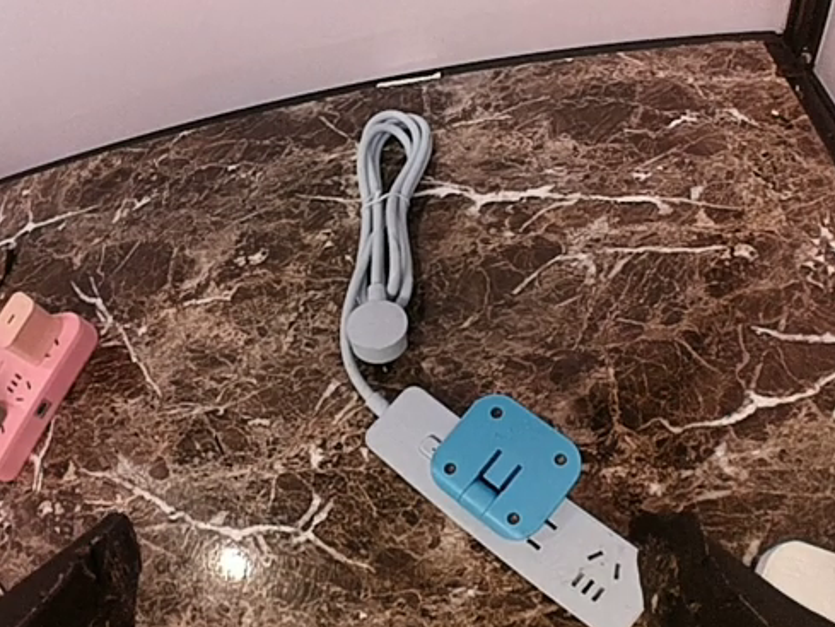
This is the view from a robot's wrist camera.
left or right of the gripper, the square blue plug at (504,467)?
Going by the photo, right.
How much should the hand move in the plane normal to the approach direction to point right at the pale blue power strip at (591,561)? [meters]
Shift 0.097 m right and 0.149 m down.
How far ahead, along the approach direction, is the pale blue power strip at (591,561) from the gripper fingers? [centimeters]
9.5 cm or so.
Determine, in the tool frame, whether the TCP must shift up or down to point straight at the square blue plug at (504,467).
It's down.
